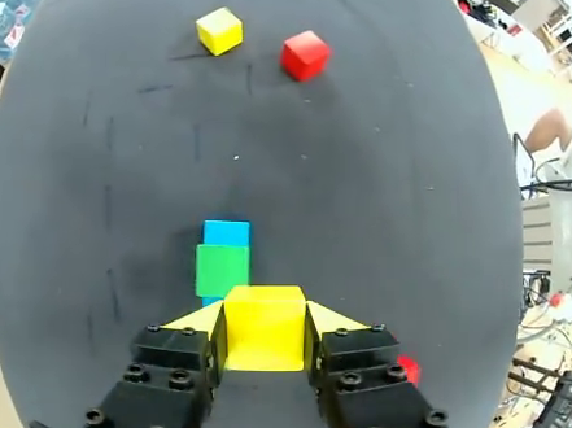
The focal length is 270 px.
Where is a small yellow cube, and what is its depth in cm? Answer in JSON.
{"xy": [218, 27], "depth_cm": 20.4}
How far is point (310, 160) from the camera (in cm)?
22.3
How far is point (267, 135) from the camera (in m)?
0.224
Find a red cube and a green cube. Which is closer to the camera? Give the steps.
Red cube: at (305, 56), depth ~ 20.3 cm
Green cube: at (221, 263), depth ~ 15.1 cm
Depths: 15.1 < 20.3
Closer to the camera: green cube
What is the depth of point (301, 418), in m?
0.192
